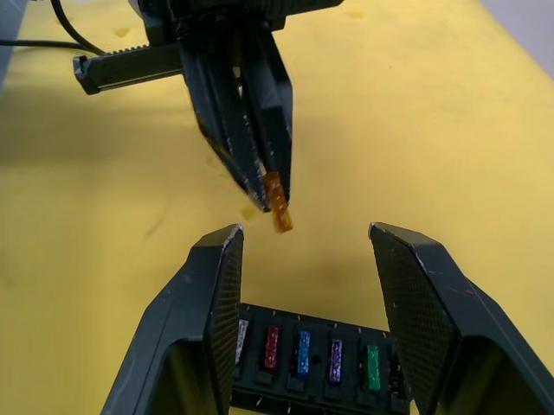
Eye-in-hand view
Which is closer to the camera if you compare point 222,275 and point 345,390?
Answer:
point 222,275
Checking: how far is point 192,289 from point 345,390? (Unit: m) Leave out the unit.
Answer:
0.118
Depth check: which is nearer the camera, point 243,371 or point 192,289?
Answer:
point 192,289
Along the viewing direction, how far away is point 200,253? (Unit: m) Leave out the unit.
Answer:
0.076
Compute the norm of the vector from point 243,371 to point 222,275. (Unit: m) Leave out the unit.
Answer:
0.105
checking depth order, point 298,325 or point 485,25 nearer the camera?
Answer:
point 298,325
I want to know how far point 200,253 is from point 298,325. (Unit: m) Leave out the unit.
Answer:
0.110
